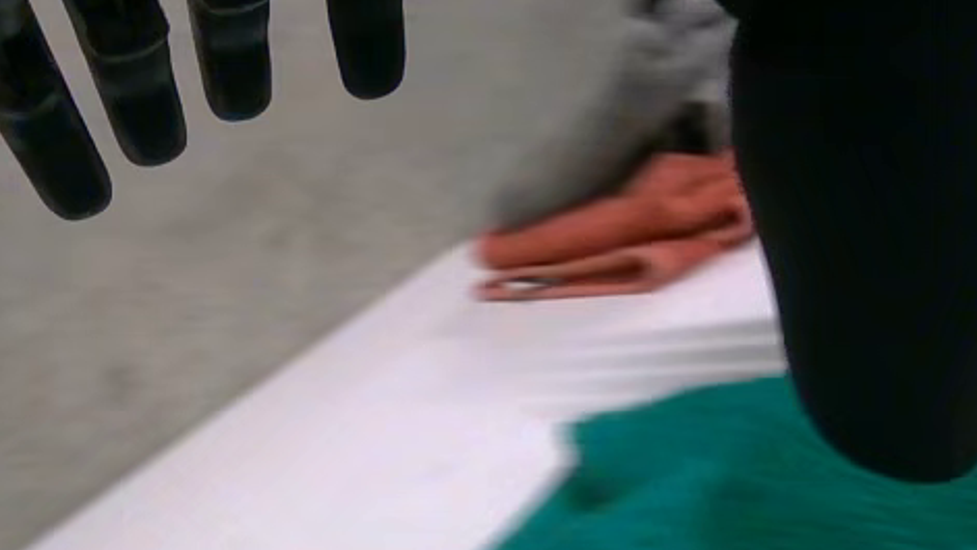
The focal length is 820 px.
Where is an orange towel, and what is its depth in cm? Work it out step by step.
Position in the image: (631, 241)
Opposite edges: (594, 201), (636, 291)
Size in the image = sqrt((636 - 594)**2 + (291 - 201)**2) = 99 px
Actual size ~ 6.6 cm
Depth = focal length * actual size / size in the image = 820 * 6.6 / 99 = 54.7 cm
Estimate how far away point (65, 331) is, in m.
0.642
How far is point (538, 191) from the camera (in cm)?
101.7
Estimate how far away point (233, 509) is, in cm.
49.2
